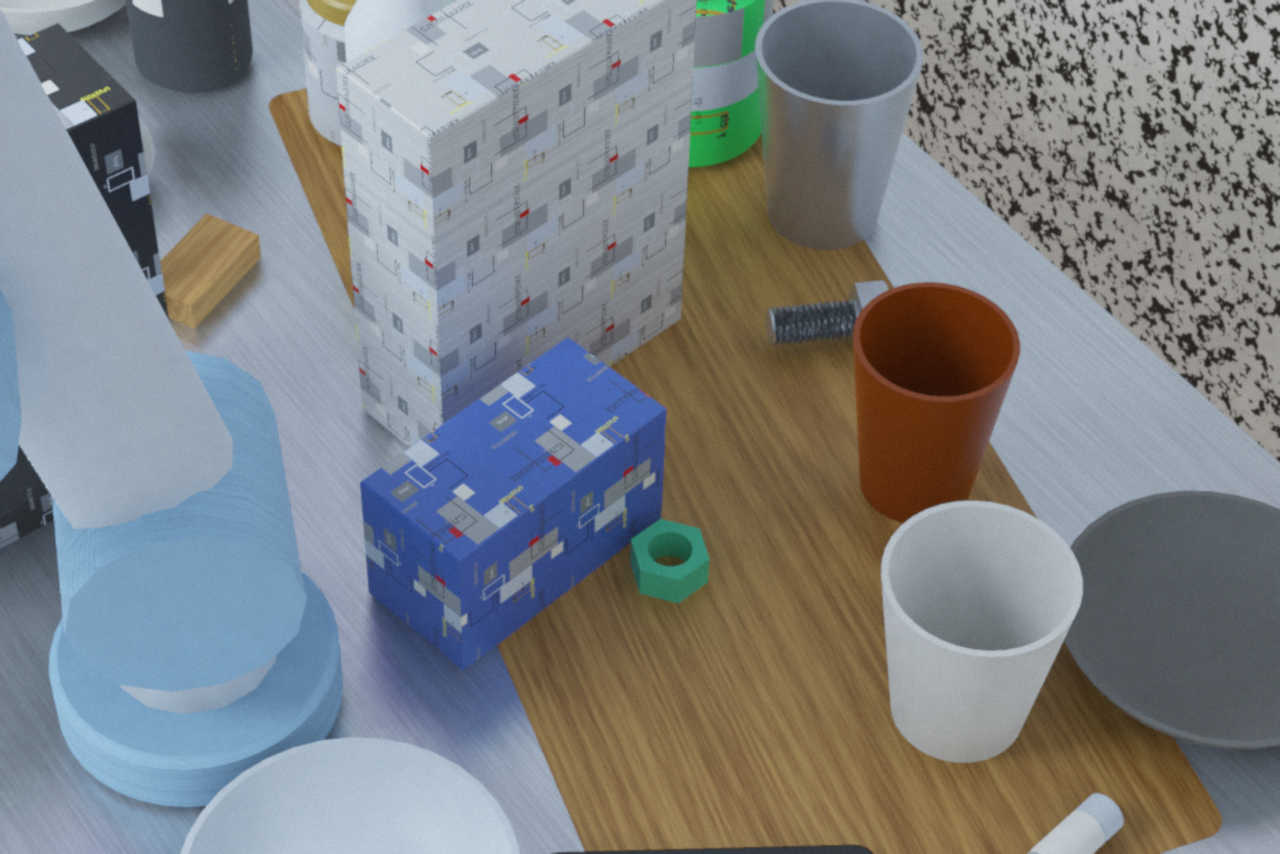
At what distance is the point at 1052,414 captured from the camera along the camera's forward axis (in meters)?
1.29

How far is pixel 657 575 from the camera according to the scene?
1.20m

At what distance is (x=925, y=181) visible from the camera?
1.40m

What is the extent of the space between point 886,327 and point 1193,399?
0.18m

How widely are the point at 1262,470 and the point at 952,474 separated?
0.544 feet

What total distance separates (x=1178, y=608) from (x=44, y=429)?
1.713 ft

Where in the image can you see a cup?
[832,139]

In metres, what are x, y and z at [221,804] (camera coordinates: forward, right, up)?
(1.091, -0.172, -0.155)

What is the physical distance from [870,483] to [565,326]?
16.1cm

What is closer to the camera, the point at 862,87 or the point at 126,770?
the point at 126,770

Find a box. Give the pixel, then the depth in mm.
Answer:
[513, 501], 1143 mm

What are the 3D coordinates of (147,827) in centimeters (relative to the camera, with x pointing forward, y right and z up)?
(111.8, -20.7, -16.8)

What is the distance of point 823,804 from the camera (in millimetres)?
1134

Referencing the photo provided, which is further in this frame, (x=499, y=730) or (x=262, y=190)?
(x=262, y=190)

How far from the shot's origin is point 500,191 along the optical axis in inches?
45.47

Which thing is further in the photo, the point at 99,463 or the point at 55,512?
the point at 55,512

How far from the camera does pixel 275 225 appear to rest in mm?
1369

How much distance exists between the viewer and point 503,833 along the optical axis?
1.08 metres

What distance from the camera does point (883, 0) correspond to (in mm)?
1971
